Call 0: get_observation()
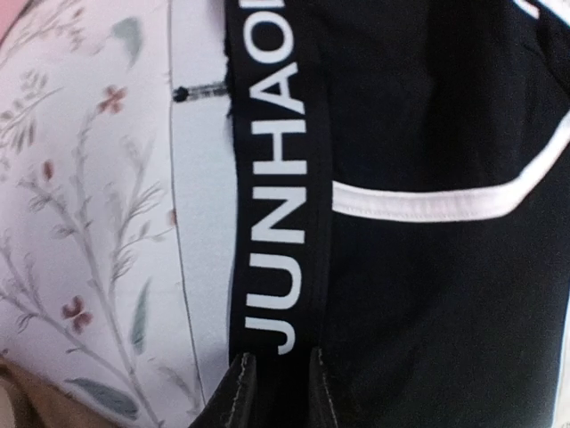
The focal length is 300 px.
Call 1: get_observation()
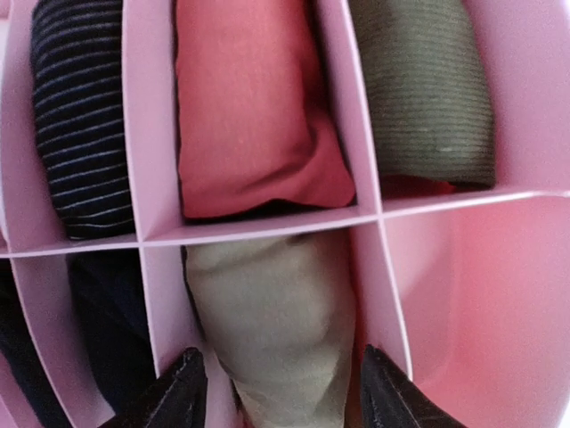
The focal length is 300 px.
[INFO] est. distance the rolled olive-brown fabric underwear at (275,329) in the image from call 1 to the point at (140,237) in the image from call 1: 4.9 centimeters
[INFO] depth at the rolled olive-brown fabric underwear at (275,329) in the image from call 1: 8.9 centimeters
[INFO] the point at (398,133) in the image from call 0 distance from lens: 9.9 centimeters
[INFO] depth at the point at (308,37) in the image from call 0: 9.6 centimeters
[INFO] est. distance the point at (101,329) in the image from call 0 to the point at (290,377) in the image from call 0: 7.2 centimeters
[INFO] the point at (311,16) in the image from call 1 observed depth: 8.9 centimeters
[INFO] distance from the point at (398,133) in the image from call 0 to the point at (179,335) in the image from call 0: 10.4 centimeters
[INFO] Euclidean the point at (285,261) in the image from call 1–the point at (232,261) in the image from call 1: 1.6 centimeters
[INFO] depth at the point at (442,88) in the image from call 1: 7.2 centimeters
